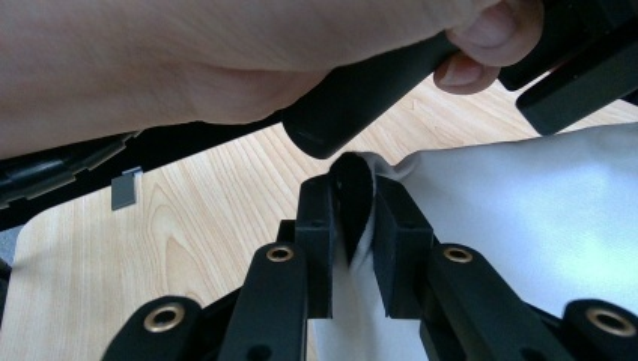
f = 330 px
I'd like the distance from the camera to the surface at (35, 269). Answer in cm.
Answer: 26.3 cm from the camera.
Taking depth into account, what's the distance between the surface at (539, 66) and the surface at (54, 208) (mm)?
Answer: roughly 387 mm
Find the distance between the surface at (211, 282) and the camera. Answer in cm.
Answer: Maybe 24.2 cm.
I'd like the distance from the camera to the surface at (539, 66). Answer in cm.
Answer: Approximately 7.2 cm.
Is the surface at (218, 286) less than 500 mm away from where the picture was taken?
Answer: yes
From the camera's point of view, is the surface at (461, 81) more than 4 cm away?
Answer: yes
